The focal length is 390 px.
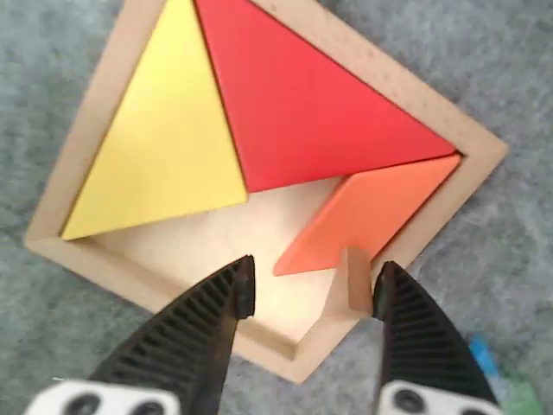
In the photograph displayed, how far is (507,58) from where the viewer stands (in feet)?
0.407

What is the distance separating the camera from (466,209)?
0.139 m

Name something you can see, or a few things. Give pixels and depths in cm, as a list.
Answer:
- yellow triangle (164, 138): 12.5 cm
- orange parallelogram (371, 212): 13.3 cm
- red triangle (301, 96): 11.9 cm

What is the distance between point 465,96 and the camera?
12.8cm

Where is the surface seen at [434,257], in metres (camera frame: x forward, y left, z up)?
(0.146, -0.056, -0.018)

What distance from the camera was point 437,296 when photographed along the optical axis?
0.153m

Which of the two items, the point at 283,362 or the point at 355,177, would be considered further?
the point at 283,362

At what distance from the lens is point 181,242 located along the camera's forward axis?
0.147 meters

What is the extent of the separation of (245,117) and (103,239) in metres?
0.072

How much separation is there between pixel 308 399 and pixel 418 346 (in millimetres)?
106

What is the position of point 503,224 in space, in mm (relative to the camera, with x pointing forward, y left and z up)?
(142, -79, -6)

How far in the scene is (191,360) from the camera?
0.277 feet

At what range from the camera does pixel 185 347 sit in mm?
87

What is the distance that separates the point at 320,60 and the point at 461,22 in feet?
0.153

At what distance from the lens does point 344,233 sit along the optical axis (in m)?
0.136

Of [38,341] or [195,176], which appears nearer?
[195,176]

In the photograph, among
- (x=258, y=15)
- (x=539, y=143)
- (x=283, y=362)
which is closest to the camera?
(x=258, y=15)

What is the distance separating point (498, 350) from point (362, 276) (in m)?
0.082
